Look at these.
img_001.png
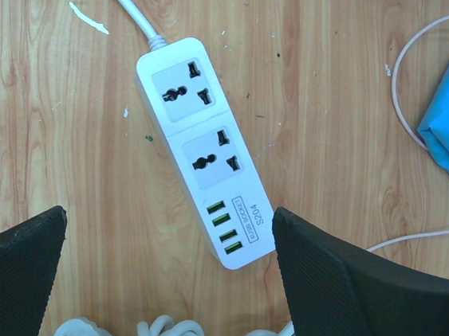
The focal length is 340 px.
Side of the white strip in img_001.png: left.
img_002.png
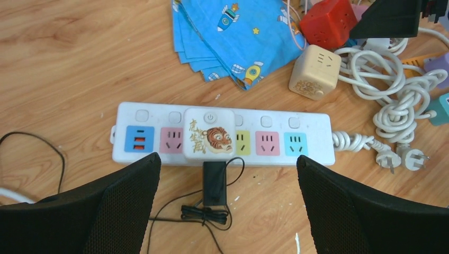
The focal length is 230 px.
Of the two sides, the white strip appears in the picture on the left.
